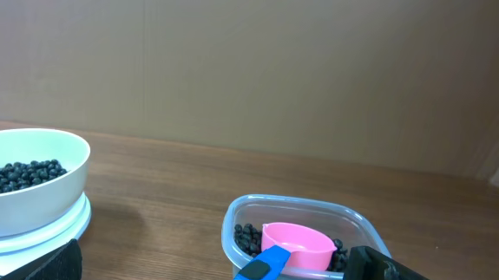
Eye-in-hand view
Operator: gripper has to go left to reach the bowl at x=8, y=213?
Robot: Yep.
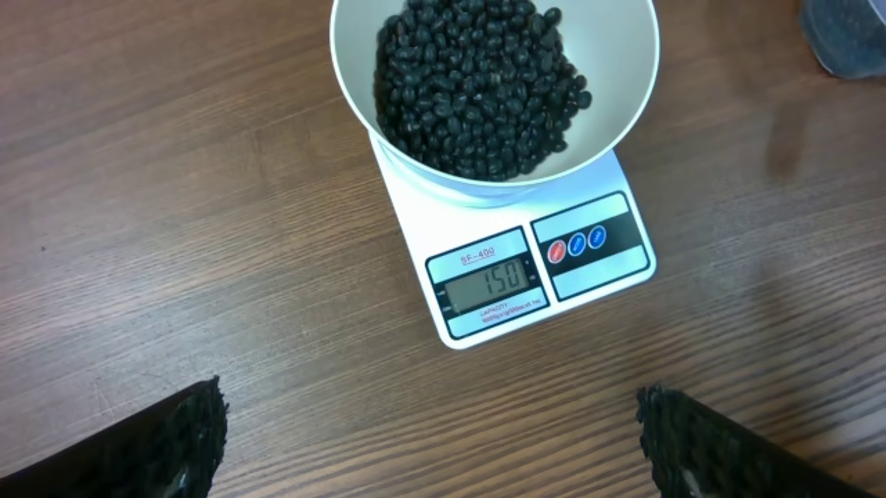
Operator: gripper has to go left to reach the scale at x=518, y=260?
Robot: Nope.
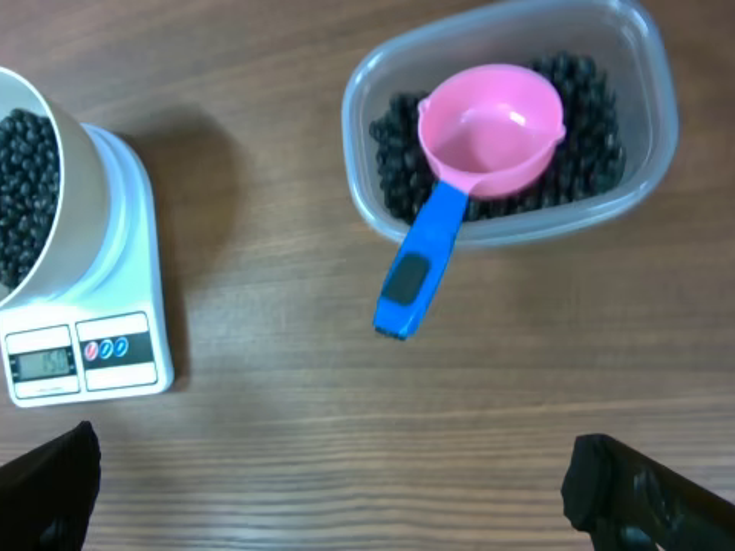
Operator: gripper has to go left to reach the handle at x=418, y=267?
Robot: Nope.
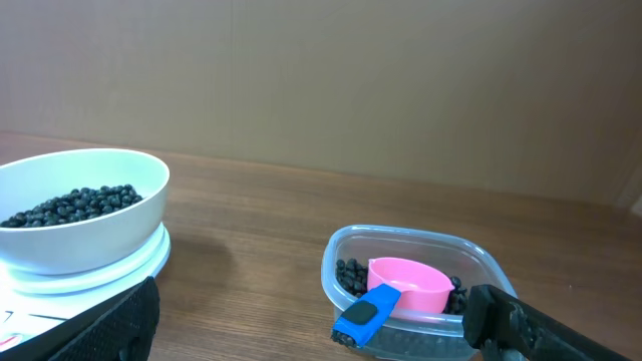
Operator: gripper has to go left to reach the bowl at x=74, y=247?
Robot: Yep.
